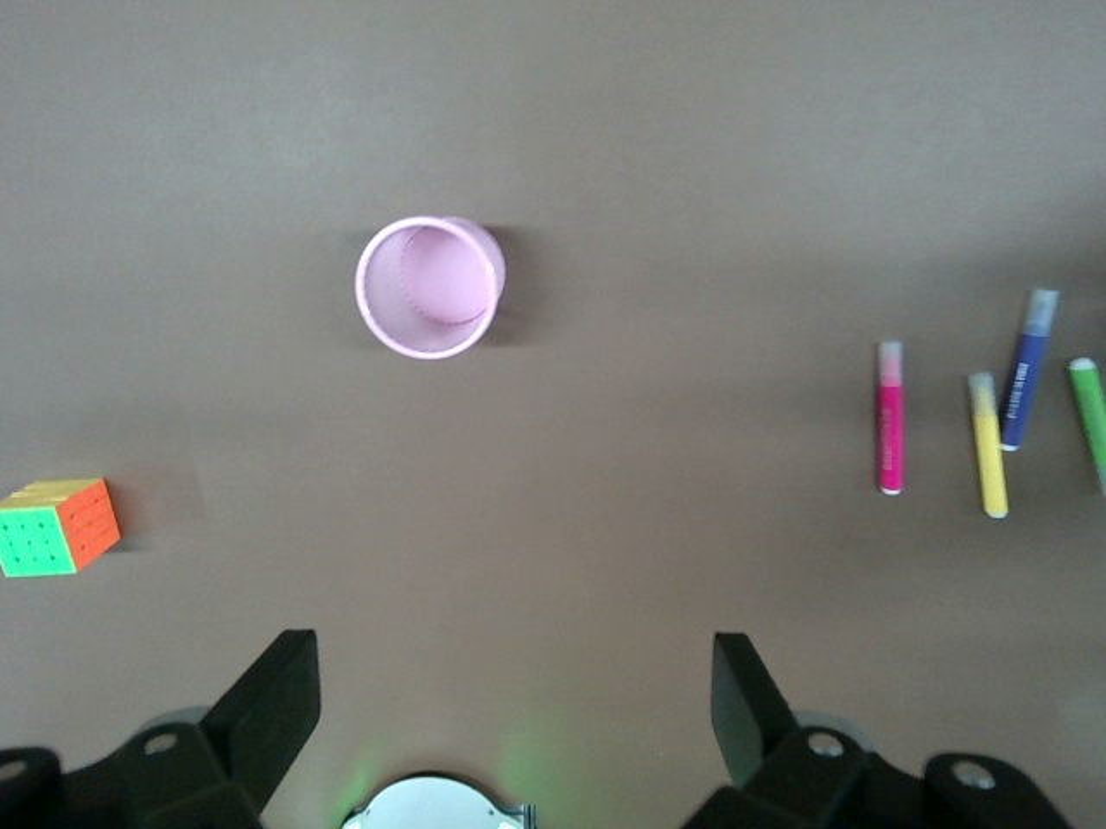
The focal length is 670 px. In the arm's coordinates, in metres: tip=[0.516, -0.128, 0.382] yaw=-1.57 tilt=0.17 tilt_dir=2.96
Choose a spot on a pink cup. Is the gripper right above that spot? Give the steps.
Pink cup: pixel (432, 272)
Going straight down, the gripper lands at: (559, 375)
Error right in the image ≈ -0.095 m
Error up in the image ≈ 0.085 m
Image right, in the arm's axes = (cos(yaw), sin(yaw)) = (cos(-1.57), sin(-1.57)) = (0.001, -1.000)
Image up, in the arm's axes = (-sin(yaw), cos(yaw)) = (1.000, 0.001)
Move = error right * image right + error up * image up = -0.095 * (0.001, -1.000) + 0.085 * (1.000, 0.001) = (0.085, 0.095) m
New position = tip + move = (0.516, -0.128) + (0.085, 0.095) = (0.601, -0.033) m
Length of the move = sqrt(0.085^2 + 0.095^2) = 0.127 m
Lined up (within 0.02 m)? 0.127 >= 0.02, so no
